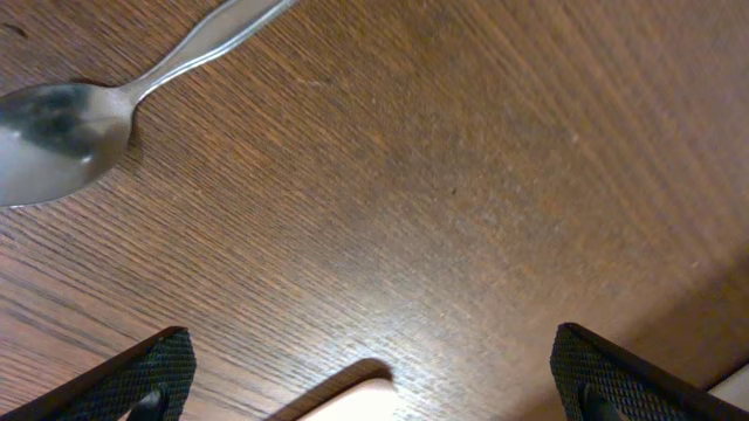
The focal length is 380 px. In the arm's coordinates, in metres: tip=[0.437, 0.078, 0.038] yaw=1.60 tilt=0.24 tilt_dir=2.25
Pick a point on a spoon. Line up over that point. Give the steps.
Spoon: at (66, 122)
Where the gripper would land: (348, 264)
Offset right in the picture ≈ -0.078 m
Offset up in the picture ≈ 0.052 m
Picture right, in the arm's axes = (cos(yaw), sin(yaw)) = (cos(1.60), sin(1.60)) = (-0.029, 1.000)
Picture up, in the arm's axes = (-sin(yaw), cos(yaw)) = (-1.000, -0.029)
Move = offset right · picture right + offset up · picture up = -0.078 · (-0.029, 1.000) + 0.052 · (-1.000, -0.029) = (-0.050, -0.080) m
Target = tip + move = (0.437, 0.078) + (-0.050, -0.080) = (0.387, -0.002) m
Distance to move = √((-0.050)² + (-0.080)²) = 0.094 m
Lined up before the move (within 0.02 m)? 0.094 ≥ 0.02, so no
